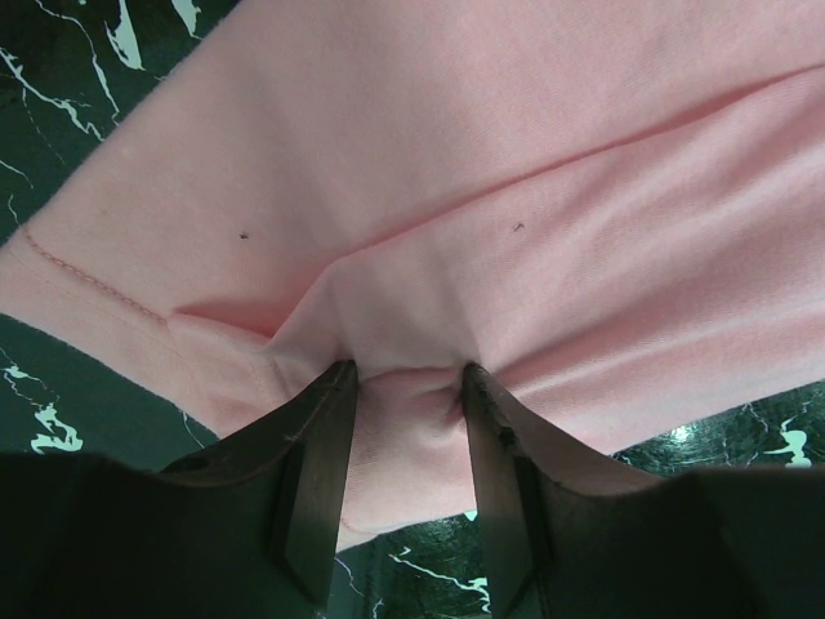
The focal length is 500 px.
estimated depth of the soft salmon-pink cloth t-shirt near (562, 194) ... 4.5 inches
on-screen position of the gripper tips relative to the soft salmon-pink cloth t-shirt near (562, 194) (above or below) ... below
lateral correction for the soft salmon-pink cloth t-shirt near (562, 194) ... right: 1.4 inches
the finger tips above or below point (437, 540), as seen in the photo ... above
